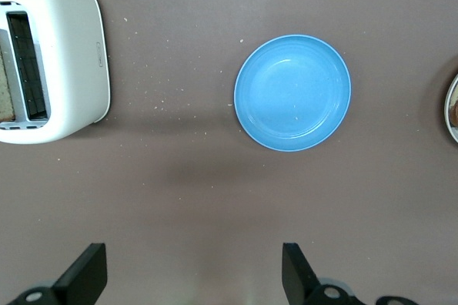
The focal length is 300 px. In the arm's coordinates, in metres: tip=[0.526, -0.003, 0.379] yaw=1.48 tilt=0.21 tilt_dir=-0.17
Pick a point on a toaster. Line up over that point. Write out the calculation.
Toaster: pixel (45, 14)
Where the gripper would land: (211, 107)
Gap right in the image ≈ -0.187 m
Gap up in the image ≈ 0.147 m
Image right, in the arm's axes = (cos(yaw), sin(yaw)) = (cos(1.48), sin(1.48)) = (0.091, 0.996)
Image up, in the arm's axes = (-sin(yaw), cos(yaw)) = (-0.996, 0.091)
Move = gap right × image right + gap up × image up = -0.187 × (0.091, 0.996) + 0.147 × (-0.996, 0.091) = (-0.163, -0.173) m
New position = tip + move = (0.526, -0.003) + (-0.163, -0.173) = (0.363, -0.176) m
Length of the move = √((-0.163)² + (-0.173)²) = 0.238 m
Lined up before the move (within 0.02 m)? 0.238 ≥ 0.02, so no
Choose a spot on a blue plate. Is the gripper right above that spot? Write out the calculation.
Blue plate: pixel (292, 83)
Where the gripper would land: (211, 107)
Gap right in the image ≈ 0.141 m
Gap up in the image ≈ 0.040 m
Image right, in the arm's axes = (cos(yaw), sin(yaw)) = (cos(1.48), sin(1.48)) = (0.091, 0.996)
Image up, in the arm's axes = (-sin(yaw), cos(yaw)) = (-0.996, 0.091)
Move = gap right × image right + gap up × image up = 0.141 × (0.091, 0.996) + 0.040 × (-0.996, 0.091) = (-0.027, 0.144) m
New position = tip + move = (0.526, -0.003) + (-0.027, 0.144) = (0.499, 0.141) m
Length of the move = √((-0.027)² + 0.144²) = 0.147 m
Lined up (within 0.02 m)? 0.147 ≥ 0.02, so no
